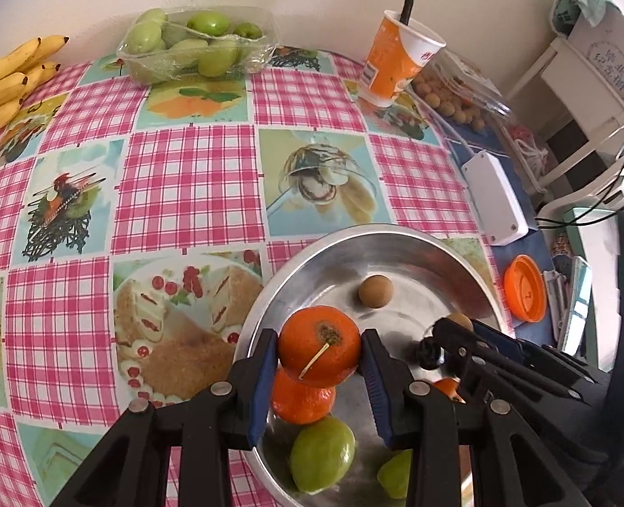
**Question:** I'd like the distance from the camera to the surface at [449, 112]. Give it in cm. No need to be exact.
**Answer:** around 36 centimeters

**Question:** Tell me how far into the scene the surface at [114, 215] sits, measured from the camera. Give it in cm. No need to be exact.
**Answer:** around 18 centimeters

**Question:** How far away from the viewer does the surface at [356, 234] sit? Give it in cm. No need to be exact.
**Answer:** around 19 centimeters

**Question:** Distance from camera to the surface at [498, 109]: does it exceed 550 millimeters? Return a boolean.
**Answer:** false

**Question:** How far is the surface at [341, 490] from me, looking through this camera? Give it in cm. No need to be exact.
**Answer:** around 14 centimeters

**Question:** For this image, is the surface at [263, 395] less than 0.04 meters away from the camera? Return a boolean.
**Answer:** false

